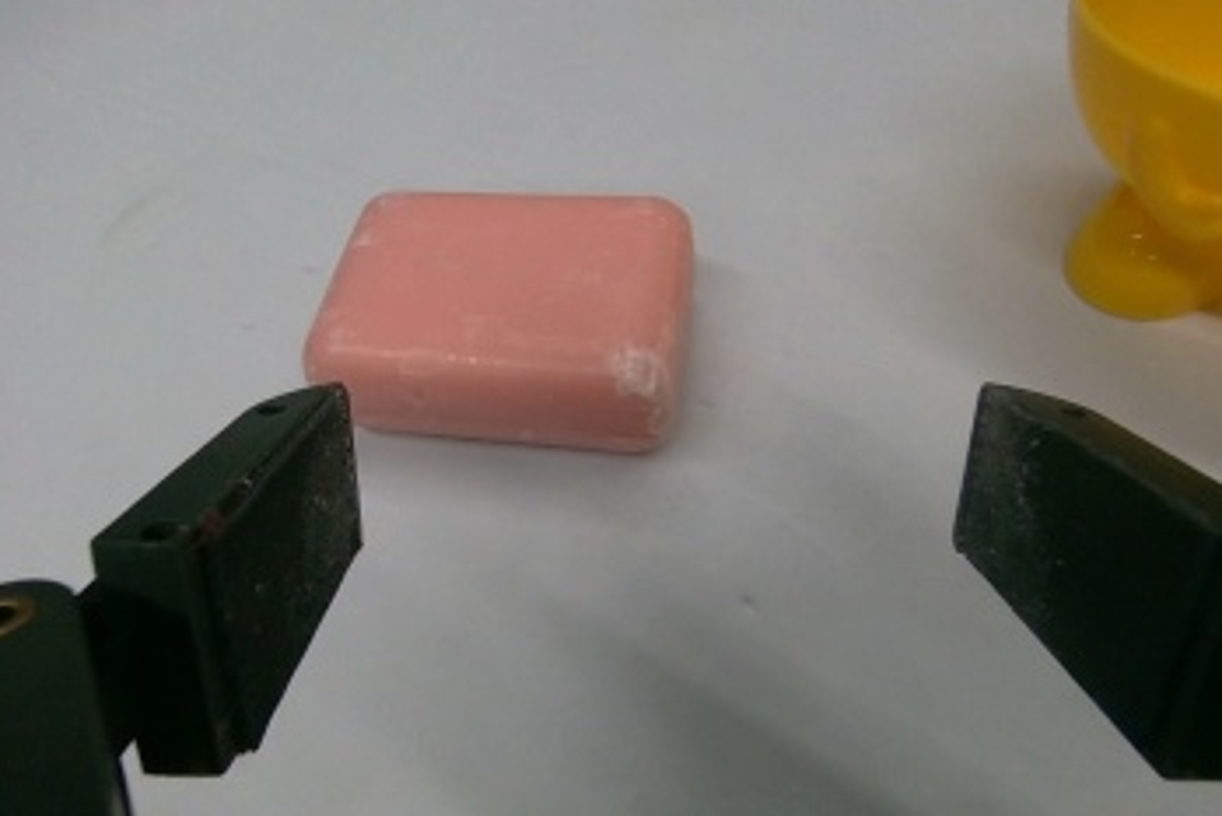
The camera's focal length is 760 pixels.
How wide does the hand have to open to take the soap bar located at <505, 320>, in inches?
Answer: That'd be about 2.1 inches.
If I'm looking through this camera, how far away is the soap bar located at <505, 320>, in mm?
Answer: The camera is 149 millimeters from the soap bar located at <505, 320>.
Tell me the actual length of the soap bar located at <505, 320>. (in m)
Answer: I'd put the soap bar located at <505, 320> at 0.076 meters.
